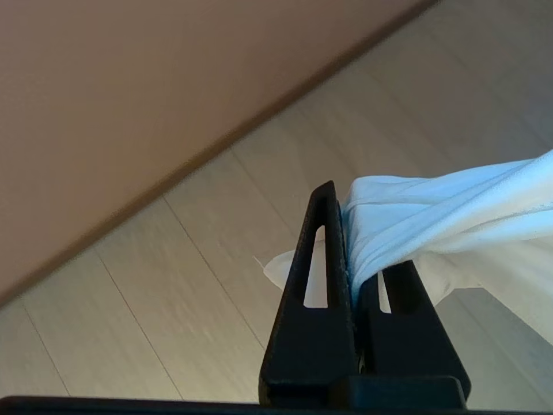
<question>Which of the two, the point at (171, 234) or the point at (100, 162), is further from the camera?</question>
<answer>the point at (171, 234)</answer>
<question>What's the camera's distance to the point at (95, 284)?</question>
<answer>Estimated at 88.5 cm.</answer>
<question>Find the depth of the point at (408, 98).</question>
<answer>86.3 cm from the camera.</answer>
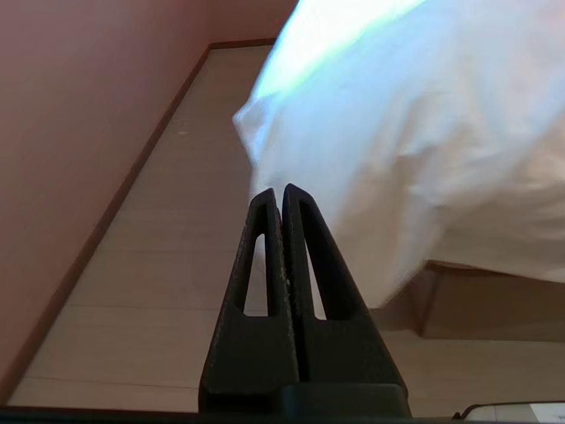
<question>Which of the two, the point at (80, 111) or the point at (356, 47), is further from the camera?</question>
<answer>the point at (80, 111)</answer>
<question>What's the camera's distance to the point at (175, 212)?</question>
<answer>Estimated at 119.8 cm.</answer>
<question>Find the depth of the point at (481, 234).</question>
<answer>48.8 cm from the camera.</answer>
